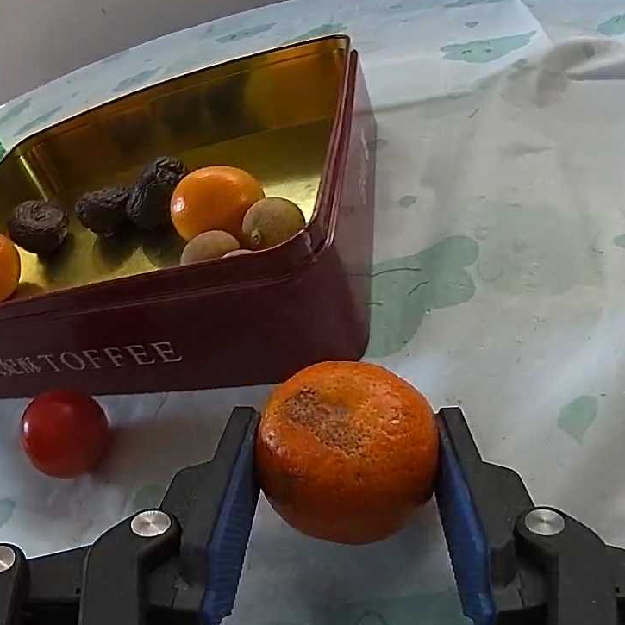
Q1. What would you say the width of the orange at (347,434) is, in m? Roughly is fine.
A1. About 0.04m across.

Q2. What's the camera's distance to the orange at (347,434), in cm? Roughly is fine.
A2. Looks like 10cm.

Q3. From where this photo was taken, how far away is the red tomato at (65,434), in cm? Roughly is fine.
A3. I'd estimate 15cm.

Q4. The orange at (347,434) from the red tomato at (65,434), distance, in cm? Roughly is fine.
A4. Approximately 10cm.

